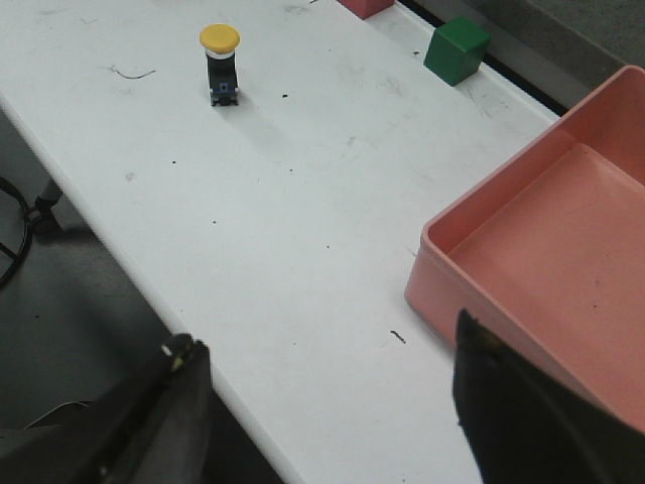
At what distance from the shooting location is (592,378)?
40.9cm

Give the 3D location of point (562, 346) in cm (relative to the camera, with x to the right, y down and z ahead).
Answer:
(20.5, 9.8, 42.2)

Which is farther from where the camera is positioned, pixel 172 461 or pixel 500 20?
pixel 500 20

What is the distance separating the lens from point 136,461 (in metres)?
0.08

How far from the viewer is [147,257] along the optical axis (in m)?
0.43

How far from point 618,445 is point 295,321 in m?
0.35

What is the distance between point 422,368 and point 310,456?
0.11 meters

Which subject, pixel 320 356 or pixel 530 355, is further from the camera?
pixel 320 356

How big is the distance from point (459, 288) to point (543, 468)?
28.5 centimetres

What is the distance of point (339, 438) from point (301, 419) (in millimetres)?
30

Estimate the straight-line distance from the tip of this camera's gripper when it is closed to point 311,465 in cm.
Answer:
27.6

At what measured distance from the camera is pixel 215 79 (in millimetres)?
504

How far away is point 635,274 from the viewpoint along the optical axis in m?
0.47

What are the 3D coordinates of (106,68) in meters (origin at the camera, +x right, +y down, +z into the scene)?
(-0.231, -0.176, 0.543)

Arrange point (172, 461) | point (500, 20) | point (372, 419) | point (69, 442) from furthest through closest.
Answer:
1. point (500, 20)
2. point (372, 419)
3. point (172, 461)
4. point (69, 442)

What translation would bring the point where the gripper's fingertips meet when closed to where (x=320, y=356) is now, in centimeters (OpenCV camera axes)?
(-0.2, 7.0, 28.3)

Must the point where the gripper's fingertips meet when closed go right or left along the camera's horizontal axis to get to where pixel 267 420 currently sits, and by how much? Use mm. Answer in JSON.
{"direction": "left", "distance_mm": 42}

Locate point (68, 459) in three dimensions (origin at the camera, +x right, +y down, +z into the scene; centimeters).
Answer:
(-3.3, 3.0, 6.7)

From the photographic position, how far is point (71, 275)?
1.25 meters

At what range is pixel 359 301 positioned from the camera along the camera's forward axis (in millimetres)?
429

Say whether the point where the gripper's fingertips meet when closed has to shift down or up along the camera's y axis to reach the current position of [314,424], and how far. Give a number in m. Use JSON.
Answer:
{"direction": "down", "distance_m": 0.113}

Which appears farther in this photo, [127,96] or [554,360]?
[127,96]

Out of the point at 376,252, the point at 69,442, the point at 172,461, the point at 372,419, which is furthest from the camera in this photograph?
the point at 376,252

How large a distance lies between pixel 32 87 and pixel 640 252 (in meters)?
0.63

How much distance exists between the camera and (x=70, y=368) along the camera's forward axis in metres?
1.13

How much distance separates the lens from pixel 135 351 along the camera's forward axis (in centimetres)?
116.5

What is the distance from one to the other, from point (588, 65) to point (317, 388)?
16.64 inches
